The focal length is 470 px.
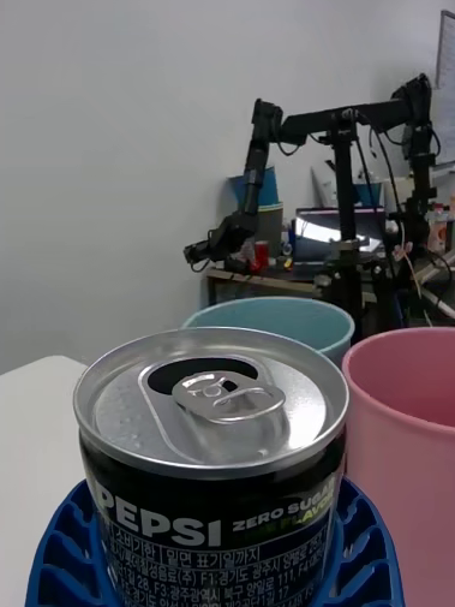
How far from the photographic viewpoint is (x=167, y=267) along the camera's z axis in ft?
6.26

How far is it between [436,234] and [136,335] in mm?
1294

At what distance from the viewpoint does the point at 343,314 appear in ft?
1.51

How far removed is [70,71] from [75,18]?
0.523 ft

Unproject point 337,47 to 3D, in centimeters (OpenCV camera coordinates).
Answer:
(59.8, -138.7, 261.4)

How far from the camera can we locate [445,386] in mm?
411

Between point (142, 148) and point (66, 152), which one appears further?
point (142, 148)

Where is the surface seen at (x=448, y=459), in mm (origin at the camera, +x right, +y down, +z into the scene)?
(132, 94, 281)

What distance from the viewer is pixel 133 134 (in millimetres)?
1698

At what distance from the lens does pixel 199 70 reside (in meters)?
1.89

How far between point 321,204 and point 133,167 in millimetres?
1306

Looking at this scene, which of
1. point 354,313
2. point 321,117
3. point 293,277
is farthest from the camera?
point 293,277

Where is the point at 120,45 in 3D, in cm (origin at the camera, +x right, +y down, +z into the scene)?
(-36.3, -87.5, 160.9)

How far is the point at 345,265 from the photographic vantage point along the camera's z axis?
0.94 metres

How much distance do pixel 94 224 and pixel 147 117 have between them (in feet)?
1.47

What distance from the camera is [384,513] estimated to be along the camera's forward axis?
327 millimetres

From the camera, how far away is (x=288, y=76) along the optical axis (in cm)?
232.5

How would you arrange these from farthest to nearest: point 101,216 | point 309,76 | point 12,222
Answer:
point 309,76
point 101,216
point 12,222

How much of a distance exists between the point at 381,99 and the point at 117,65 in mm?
2061

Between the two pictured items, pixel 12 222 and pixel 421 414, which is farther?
pixel 12 222

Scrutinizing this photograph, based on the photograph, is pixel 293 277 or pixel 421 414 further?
pixel 293 277

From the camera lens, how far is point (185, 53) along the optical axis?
182.6 centimetres

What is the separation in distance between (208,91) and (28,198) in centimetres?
90.9
